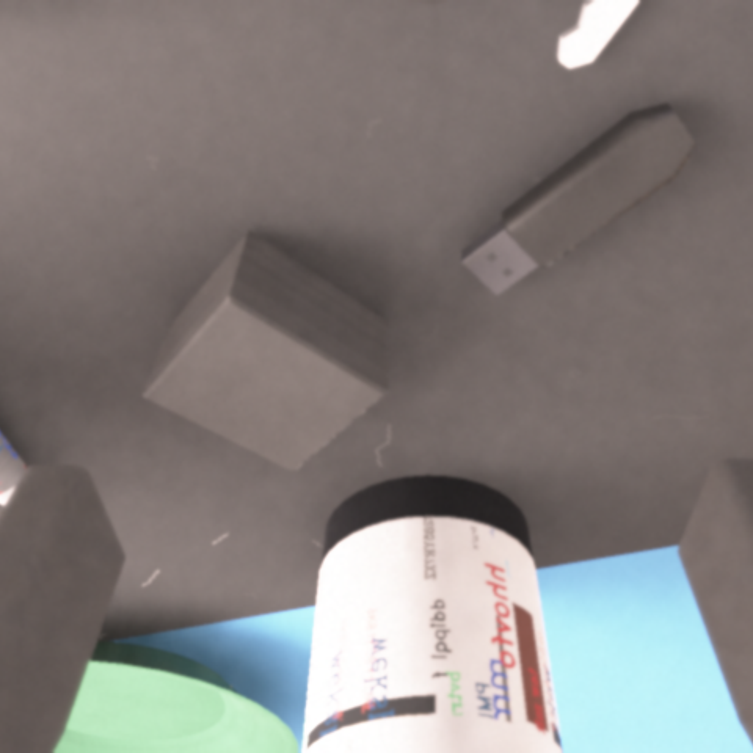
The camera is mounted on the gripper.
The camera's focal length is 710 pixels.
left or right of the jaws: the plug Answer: Right
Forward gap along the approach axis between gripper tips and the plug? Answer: 0.058 meters
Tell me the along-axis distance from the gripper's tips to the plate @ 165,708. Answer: 0.073 meters
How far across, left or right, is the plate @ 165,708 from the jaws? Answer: Left by 0.105 meters
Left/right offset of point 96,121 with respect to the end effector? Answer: Left by 0.057 meters
